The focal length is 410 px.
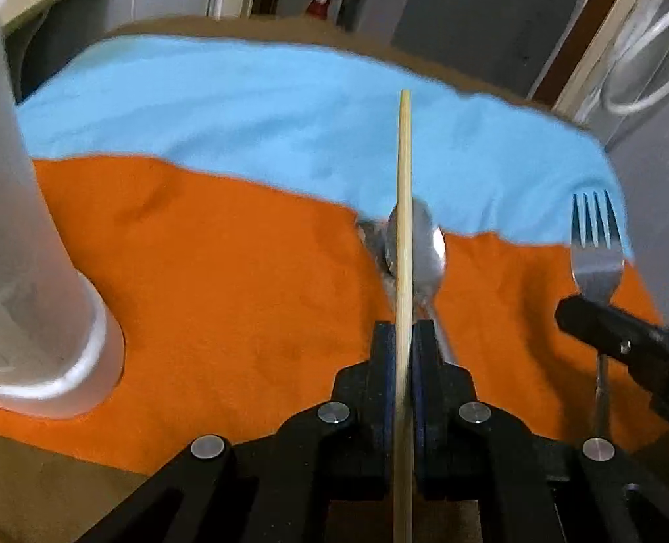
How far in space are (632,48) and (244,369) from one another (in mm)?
708

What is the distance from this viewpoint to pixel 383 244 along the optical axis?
0.212 meters

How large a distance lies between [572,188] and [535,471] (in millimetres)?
301

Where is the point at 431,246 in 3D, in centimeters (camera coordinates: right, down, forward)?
(5.1, -1.3, 20.8)

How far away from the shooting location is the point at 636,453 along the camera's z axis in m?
0.162

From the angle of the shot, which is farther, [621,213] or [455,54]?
[455,54]

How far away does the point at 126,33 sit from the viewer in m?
0.267

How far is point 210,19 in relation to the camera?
299mm

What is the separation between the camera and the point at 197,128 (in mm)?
216

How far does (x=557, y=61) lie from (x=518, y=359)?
0.841 metres

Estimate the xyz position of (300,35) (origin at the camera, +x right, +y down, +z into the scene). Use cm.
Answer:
(-3.5, -20.0, 30.5)

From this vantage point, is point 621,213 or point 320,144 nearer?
point 320,144

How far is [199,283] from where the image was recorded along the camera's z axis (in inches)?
6.77

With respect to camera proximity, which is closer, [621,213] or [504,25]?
[621,213]

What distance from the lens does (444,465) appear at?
0.072 metres

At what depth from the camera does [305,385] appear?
0.516 feet

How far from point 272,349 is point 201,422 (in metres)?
0.043

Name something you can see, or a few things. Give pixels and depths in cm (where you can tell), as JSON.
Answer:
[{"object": "pale wooden chopstick", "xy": [406, 181]}, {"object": "fork", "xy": [595, 240], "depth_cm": 15.7}]
